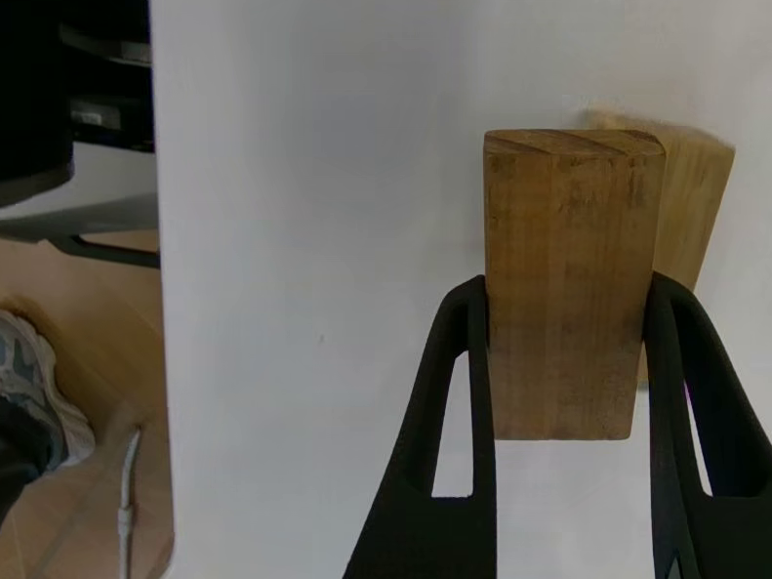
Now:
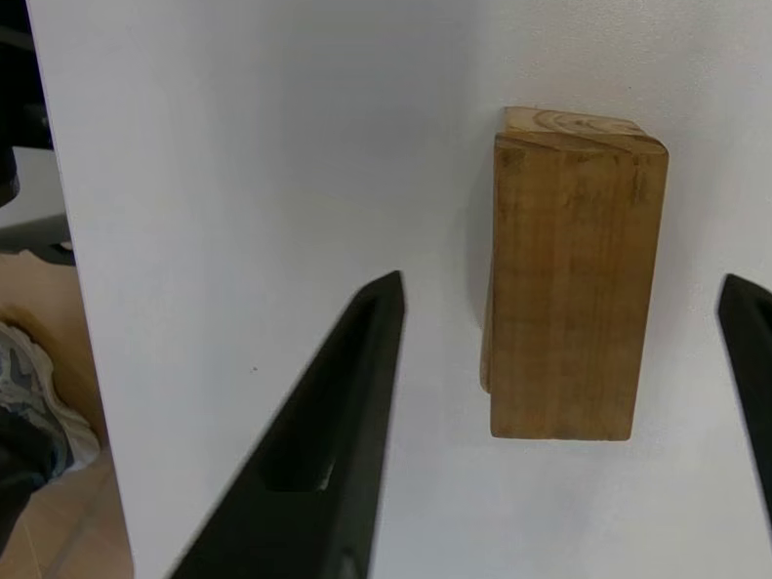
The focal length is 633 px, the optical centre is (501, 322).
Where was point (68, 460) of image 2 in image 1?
[63, 454]
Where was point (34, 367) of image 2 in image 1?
[37, 359]
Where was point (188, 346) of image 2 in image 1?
[222, 328]
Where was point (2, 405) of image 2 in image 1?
[2, 395]
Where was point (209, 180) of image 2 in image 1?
[257, 165]
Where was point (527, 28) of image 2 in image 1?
[577, 34]
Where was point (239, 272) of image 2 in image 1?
[278, 258]
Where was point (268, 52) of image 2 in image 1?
[326, 43]
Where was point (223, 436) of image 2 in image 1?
[248, 421]
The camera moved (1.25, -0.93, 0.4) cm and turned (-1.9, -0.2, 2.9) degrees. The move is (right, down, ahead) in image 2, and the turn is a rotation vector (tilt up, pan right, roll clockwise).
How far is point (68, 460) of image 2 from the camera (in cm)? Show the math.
In image 1: (63, 454)
Lens distortion: small
Without the rotation = (63, 454) rotated by (1.9, 0.2, -2.9) degrees = (76, 454)
Shift in x = 76 - 68 = 8 px, too small to triangulate
Depth by eye ~ 105.8 cm
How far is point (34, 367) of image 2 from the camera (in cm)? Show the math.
In image 1: (37, 359)
Lens distortion: small
Without the rotation = (37, 359) rotated by (1.9, 0.2, -2.9) degrees = (43, 361)
Shift in x = 43 - 34 = 9 px, too small to triangulate
Depth by eye ~ 103.1 cm
